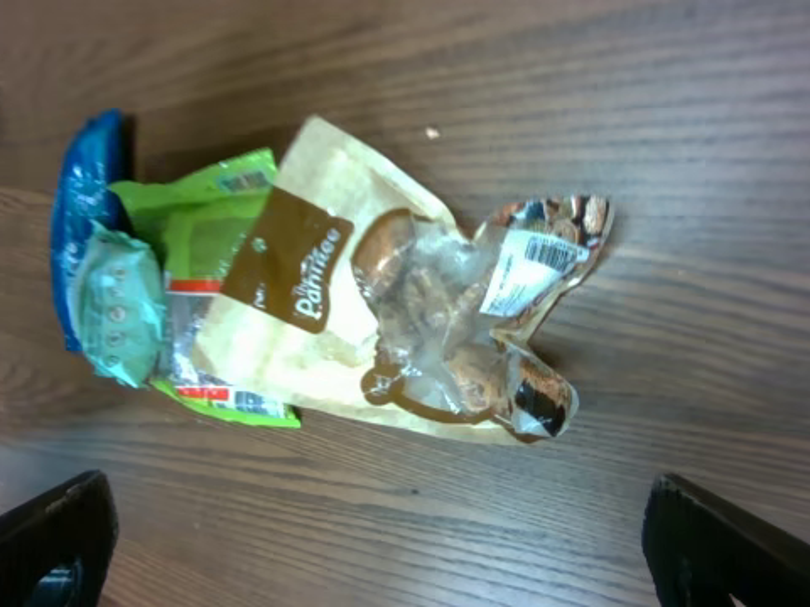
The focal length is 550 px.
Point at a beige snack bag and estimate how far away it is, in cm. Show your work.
Location: (375, 317)
Edge pixels: (372, 422), (436, 197)
Size in pixels = √((436 - 372)² + (422 - 197)²) = 234 px
Real size ≈ 12.9 cm
Depth = focal length × real size / size in pixels = 550 × 12.9 / 234 = 30.3 cm
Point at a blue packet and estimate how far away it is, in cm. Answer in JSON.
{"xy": [95, 167], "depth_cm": 39.7}
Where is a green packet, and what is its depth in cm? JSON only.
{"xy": [196, 213], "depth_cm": 35.9}
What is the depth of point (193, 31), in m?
0.390
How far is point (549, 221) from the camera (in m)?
0.275
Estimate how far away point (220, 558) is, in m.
0.414
